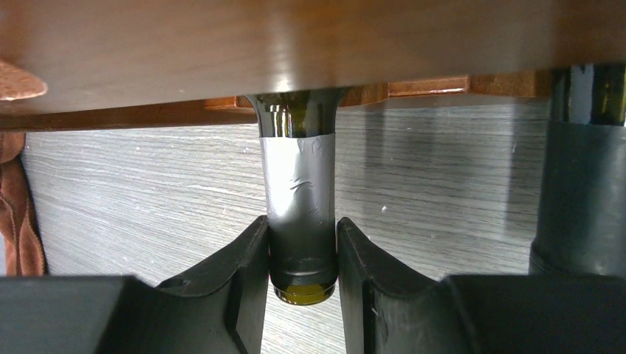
distance from camera to the point at (355, 139)? [inches]

Depth: 6.4 inches.

Depth estimate for the point at (610, 211), please. [inches]

Estimated at 3.3 inches.

Depth check: which is nearer the camera, the point at (97, 246) or the point at (550, 252)?

The nearer one is the point at (550, 252).

Estimate the distance between the camera and the point at (57, 175). [inches]

Roughly 13.7 inches from the viewpoint.

Please determine how far apart the point at (57, 175) and the point at (550, 252) are. [inches]

Estimated: 17.0 inches.

What's the 3D distance the point at (355, 139) to the point at (610, 211)? [inches]

That's roughly 4.0 inches.

